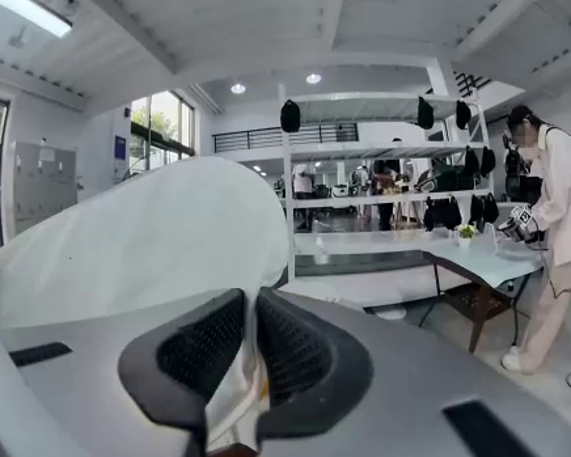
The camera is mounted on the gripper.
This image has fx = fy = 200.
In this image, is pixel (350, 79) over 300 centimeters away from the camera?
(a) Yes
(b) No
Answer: (a)
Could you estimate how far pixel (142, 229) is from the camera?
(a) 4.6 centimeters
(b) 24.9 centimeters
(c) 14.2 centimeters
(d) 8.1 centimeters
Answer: (c)
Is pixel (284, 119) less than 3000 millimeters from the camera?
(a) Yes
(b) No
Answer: (a)
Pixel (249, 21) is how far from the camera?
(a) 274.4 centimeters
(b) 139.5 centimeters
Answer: (b)
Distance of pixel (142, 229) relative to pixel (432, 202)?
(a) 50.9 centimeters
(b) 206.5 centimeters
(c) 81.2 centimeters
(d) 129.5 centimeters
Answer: (b)
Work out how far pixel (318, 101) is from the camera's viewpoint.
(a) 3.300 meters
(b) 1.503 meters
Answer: (b)
